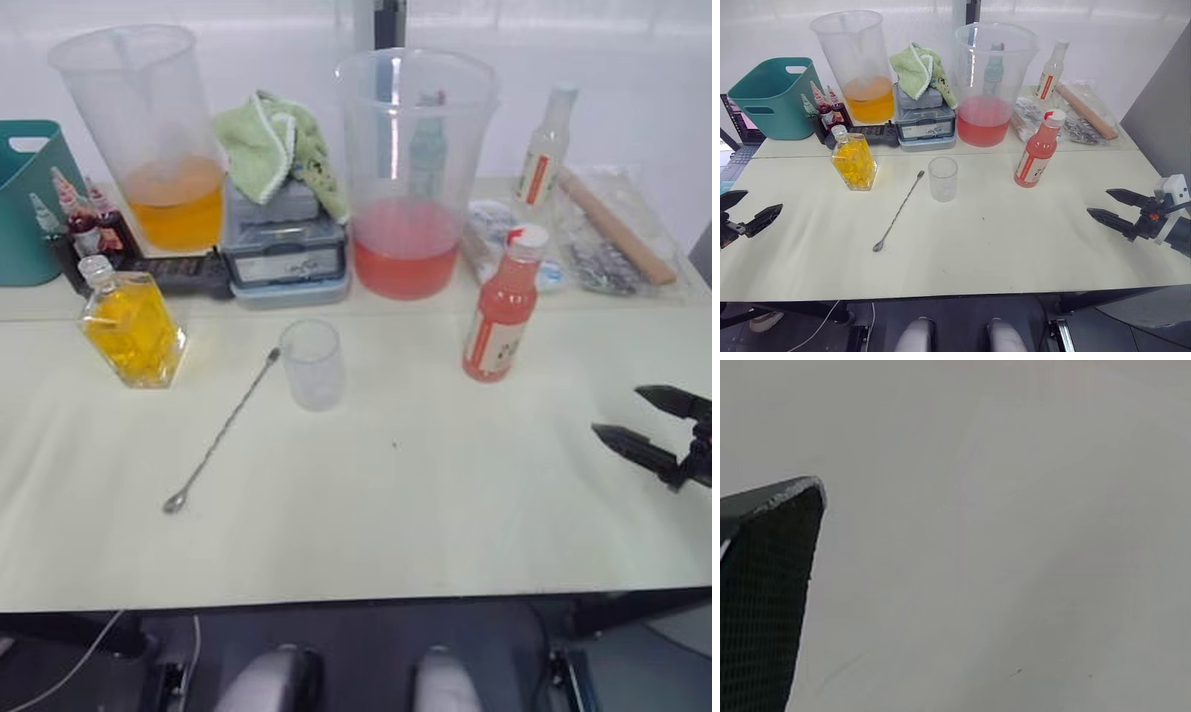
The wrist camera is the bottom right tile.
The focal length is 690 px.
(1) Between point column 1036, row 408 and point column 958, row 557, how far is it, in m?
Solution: About 0.060 meters
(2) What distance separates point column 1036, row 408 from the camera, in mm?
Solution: About 217 millimeters
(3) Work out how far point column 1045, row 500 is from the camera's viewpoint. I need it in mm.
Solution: About 196 millimeters
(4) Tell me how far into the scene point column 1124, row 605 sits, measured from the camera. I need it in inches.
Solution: About 6.9 inches
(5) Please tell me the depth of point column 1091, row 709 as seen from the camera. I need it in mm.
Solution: About 162 millimeters
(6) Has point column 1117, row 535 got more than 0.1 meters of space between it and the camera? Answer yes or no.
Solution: Yes
